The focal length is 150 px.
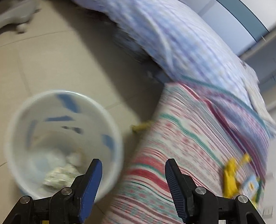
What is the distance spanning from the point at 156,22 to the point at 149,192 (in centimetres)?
63.3

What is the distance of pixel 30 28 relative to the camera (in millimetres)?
648

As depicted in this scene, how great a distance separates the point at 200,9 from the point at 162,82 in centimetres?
205.7

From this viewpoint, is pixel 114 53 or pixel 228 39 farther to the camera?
pixel 228 39

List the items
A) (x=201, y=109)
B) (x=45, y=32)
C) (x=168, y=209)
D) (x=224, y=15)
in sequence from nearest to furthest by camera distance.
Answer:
1. (x=168, y=209)
2. (x=201, y=109)
3. (x=45, y=32)
4. (x=224, y=15)

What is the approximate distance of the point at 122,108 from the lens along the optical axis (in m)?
0.739

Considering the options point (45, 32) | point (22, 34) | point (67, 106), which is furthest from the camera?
point (45, 32)

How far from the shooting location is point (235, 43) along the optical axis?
1.846 m

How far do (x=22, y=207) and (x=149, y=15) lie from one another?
0.725m

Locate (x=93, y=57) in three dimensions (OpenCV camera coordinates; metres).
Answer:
(-0.257, -0.325, 0.802)

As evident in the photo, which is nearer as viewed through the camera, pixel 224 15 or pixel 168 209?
pixel 168 209

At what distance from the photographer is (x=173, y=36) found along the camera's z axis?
55.2 centimetres

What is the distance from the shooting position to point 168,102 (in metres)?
0.410

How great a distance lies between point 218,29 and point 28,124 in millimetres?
2694

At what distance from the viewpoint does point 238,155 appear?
0.467 m

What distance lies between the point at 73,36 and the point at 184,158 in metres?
0.920

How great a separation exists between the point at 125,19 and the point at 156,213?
756 mm

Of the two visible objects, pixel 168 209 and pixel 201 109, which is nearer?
pixel 168 209

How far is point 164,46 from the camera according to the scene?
0.566 meters

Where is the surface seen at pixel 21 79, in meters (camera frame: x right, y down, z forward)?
(-0.518, -0.158, 0.507)

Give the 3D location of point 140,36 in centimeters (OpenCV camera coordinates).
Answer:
(1.4, -34.6, 62.3)

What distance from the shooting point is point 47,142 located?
1.071ft

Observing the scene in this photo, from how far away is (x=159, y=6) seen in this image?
574 millimetres
